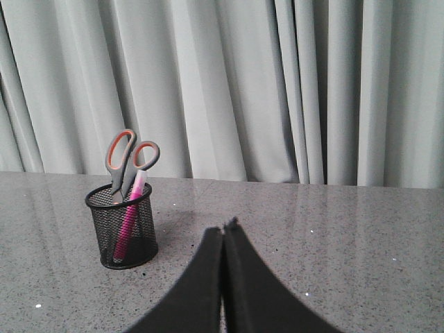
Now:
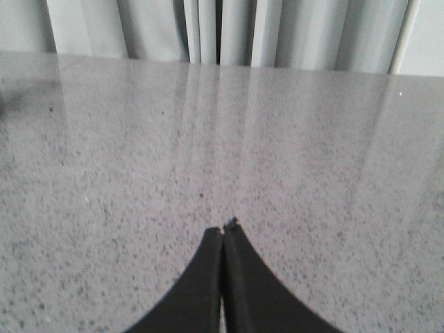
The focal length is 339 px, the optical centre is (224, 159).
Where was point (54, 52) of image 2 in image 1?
[191, 178]
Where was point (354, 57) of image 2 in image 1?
out of view
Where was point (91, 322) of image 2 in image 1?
out of view
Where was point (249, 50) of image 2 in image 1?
[355, 168]
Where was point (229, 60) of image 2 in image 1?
[337, 180]
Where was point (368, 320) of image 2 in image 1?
out of view
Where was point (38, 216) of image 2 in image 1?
out of view
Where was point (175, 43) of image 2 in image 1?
[286, 165]
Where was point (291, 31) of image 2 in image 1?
[397, 151]
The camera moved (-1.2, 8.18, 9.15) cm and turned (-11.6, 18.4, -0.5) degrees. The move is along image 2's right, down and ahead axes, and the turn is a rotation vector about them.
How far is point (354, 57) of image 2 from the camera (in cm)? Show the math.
In image 1: out of view, so can't triangulate
Depth ≈ 65.7 cm
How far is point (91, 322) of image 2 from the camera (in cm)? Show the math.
In image 1: out of view, so can't triangulate
Depth ≈ 16.4 cm
